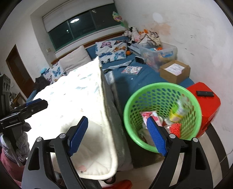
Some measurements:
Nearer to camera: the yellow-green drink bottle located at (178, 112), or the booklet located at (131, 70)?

the yellow-green drink bottle

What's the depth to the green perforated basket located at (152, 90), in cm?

approx. 35.5cm

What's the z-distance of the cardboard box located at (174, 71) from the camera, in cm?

approx. 69.9cm

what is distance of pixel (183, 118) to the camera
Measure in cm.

approx. 29.9cm

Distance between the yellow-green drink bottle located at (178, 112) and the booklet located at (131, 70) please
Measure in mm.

approx. 804mm

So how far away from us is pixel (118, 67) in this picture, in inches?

approx. 46.5in

